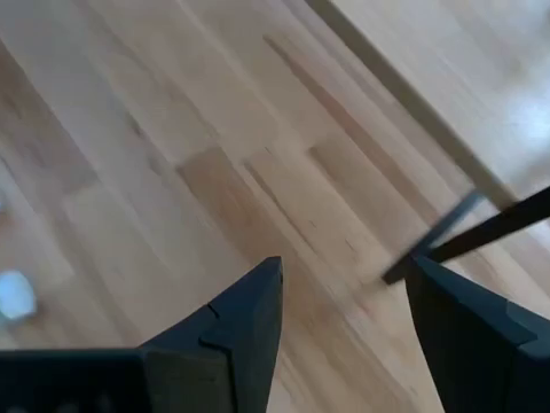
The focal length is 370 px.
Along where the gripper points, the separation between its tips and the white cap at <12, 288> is 8.1 centimetres.
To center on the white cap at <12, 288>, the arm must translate left.
